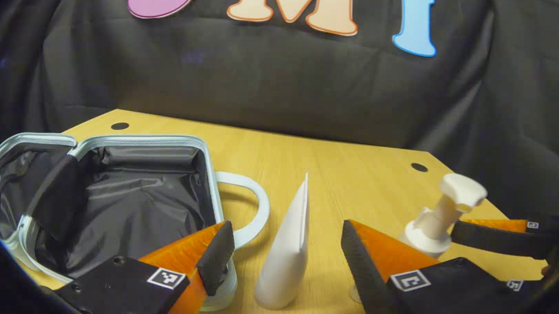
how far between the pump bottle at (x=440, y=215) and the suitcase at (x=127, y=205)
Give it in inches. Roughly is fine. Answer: 14
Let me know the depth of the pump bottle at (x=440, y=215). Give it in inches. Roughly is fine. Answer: 4
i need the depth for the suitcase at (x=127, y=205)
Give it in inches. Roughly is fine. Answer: 10
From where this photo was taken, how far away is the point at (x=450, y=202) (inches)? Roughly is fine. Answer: 4
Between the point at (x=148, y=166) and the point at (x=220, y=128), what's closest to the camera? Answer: point at (x=148, y=166)
